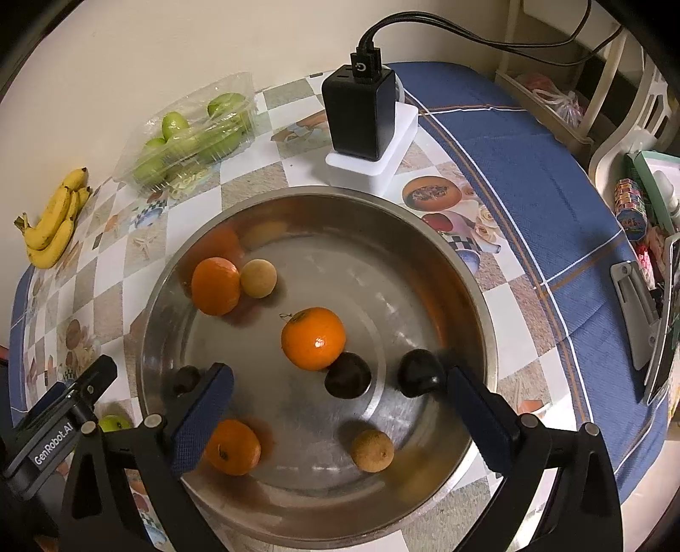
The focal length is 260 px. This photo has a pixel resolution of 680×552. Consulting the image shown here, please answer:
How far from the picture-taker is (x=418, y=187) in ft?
0.658

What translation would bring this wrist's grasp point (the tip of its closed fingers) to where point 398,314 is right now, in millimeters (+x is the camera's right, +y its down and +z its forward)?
(37, -22, 36)

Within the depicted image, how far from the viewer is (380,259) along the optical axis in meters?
0.173

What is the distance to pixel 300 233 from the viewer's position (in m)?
0.185

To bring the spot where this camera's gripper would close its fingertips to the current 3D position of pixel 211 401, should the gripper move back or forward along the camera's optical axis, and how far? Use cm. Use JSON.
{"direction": "back", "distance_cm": 4.5}

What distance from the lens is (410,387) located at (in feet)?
0.445

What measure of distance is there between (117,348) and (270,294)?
176 mm

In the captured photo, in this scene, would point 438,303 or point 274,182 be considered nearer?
point 438,303

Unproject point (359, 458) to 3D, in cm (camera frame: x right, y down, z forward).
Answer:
(1.1, 9.2, 12.2)

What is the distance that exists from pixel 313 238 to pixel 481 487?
0.216 m

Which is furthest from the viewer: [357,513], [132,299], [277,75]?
[277,75]

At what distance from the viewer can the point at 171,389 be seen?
154 mm

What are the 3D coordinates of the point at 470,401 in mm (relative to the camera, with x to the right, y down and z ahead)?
(51, 42, 85)

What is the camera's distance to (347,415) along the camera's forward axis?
5.92 inches

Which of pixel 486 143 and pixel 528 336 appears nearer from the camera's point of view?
pixel 528 336

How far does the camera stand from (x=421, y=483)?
0.112m

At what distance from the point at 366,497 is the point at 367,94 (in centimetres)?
24.3

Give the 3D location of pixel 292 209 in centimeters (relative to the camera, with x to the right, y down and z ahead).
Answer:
(-3.2, -5.8, 17.4)

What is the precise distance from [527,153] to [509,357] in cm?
23.2

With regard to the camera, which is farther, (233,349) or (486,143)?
(486,143)

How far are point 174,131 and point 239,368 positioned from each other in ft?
1.015

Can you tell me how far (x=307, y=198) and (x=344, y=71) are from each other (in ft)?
0.311

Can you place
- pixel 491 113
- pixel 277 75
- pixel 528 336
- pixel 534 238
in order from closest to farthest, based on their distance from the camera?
1. pixel 528 336
2. pixel 534 238
3. pixel 491 113
4. pixel 277 75

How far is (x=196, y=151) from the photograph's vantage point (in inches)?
8.42

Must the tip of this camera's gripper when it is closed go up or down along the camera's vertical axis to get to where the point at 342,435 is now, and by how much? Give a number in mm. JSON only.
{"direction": "down", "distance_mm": 53}

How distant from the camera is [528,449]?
4.9cm

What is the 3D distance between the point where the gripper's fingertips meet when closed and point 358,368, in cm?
1.5
